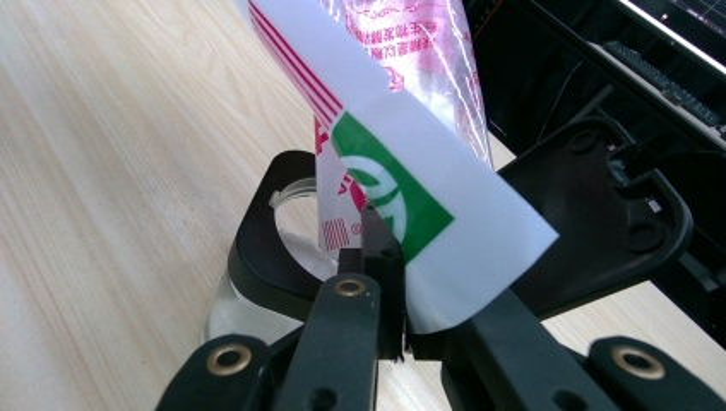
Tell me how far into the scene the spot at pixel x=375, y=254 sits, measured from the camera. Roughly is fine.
approximately 81mm
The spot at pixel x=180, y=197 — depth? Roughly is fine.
approximately 219mm
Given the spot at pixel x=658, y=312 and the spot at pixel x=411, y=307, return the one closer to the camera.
the spot at pixel x=411, y=307
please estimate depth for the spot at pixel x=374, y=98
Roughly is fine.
approximately 83mm
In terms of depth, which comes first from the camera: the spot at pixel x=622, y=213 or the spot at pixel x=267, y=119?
the spot at pixel x=622, y=213
